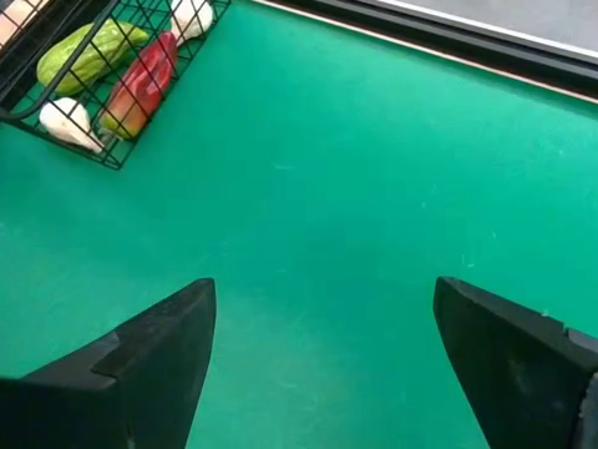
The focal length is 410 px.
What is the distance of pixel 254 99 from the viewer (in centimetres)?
40.4

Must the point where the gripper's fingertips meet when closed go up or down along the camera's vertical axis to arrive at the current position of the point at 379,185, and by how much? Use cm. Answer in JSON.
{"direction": "up", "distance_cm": 5.1}

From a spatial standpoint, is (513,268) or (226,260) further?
(226,260)

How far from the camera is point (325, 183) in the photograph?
0.347m

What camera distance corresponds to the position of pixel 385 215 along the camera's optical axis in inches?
12.71

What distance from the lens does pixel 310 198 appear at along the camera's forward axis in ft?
1.132

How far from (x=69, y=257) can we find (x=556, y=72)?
458mm

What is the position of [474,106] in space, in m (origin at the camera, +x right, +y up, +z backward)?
(0.147, 0.099, -0.340)

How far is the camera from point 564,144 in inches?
12.16

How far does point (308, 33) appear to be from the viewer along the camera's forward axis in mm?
421

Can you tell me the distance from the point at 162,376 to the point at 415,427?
23.9 centimetres

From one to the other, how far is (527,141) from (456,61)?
100 millimetres

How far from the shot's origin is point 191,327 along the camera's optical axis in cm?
8.5

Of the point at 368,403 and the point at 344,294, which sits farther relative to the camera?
the point at 344,294

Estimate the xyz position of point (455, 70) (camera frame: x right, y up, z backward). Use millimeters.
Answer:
(138, 136, -359)

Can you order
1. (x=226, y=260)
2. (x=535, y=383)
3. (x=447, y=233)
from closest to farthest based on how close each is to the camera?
(x=535, y=383), (x=447, y=233), (x=226, y=260)

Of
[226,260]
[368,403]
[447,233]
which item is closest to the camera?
[368,403]

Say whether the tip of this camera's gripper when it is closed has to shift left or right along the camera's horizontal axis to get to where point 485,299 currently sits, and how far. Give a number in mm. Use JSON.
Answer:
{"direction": "right", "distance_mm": 32}

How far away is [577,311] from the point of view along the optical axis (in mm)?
264

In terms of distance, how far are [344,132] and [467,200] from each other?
0.120 meters

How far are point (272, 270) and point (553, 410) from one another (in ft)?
0.887

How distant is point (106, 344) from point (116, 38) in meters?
0.466

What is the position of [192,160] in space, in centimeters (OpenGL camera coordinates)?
(-10.4, 6.3, -39.4)

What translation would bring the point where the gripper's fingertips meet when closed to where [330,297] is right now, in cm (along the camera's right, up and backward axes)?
(1.5, -3.7, -19.9)

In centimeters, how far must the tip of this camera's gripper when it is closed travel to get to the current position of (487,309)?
3.9

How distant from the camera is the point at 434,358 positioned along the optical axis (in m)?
0.274
